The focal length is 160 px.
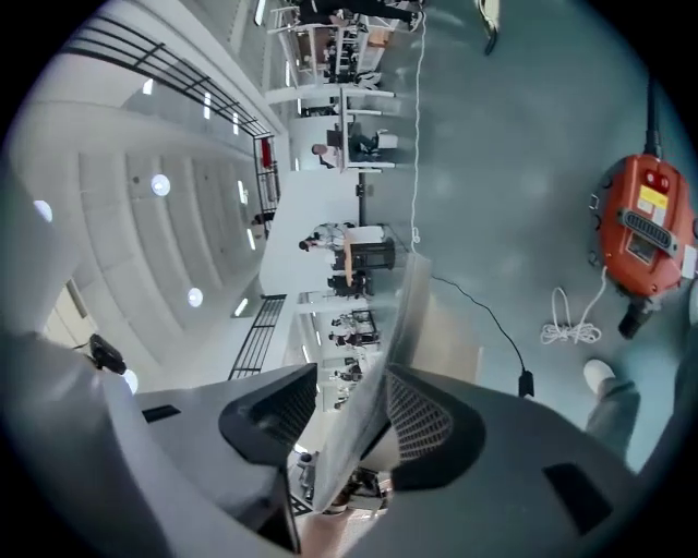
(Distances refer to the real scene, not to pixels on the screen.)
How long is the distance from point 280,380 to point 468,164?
1.411m

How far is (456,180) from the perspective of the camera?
97.9 centimetres

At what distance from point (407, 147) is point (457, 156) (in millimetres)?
905

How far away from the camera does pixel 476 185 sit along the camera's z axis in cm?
82.0

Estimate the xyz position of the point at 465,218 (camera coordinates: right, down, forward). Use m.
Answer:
(0.826, -0.448, 0.986)

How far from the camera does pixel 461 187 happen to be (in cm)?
94.7

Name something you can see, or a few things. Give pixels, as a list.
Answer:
- white coiled cord (565, 332)

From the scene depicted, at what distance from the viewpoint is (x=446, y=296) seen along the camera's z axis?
1287 millimetres

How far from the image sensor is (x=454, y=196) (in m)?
1.049

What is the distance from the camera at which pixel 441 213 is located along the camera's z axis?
1.243 meters

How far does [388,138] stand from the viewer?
67.41 inches

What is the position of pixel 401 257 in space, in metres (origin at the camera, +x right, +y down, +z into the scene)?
(0.723, -0.324, 2.170)

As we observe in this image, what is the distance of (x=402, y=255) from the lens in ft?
6.968
